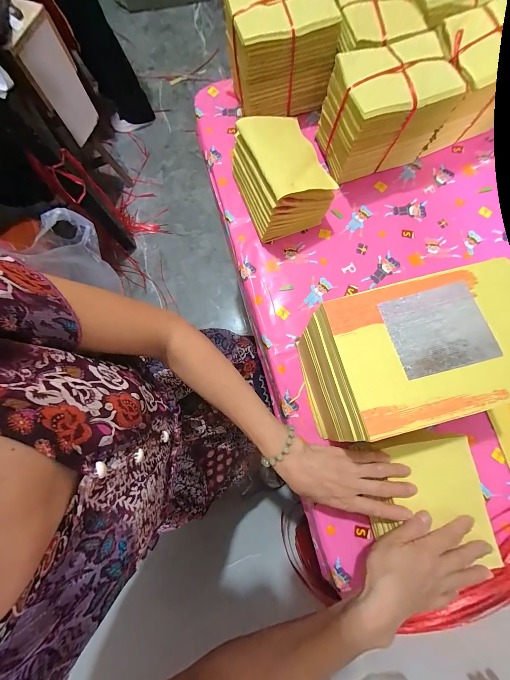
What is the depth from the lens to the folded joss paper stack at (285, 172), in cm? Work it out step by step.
Edge pixels: (253, 116), (303, 231)
Actual span across the view ≈ 21.4 cm
Span in pixels = sqrt((303 - 253)^2 + (231 - 116)^2) = 125 px
Focal length ≈ 260 px
Depth = focal length * actual span / span in pixels = 260 * 21.4 / 125 = 44.5 cm
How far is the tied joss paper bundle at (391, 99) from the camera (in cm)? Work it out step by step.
Edge pixels: (316, 132), (466, 86)
Actual span across the view ≈ 26.6 cm
Span in pixels = sqrt((466 - 316)^2 + (132 - 86)^2) = 157 px
Depth = focal length * actual span / span in pixels = 260 * 26.6 / 157 = 44.1 cm
